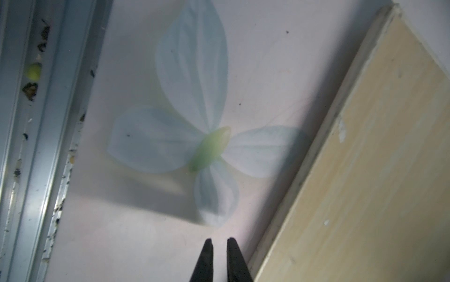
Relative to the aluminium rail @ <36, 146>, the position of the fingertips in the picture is lower.
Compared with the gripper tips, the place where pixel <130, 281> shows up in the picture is lower.
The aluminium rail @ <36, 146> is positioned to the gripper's left.
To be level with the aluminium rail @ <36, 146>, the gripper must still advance 0.9 centimeters.
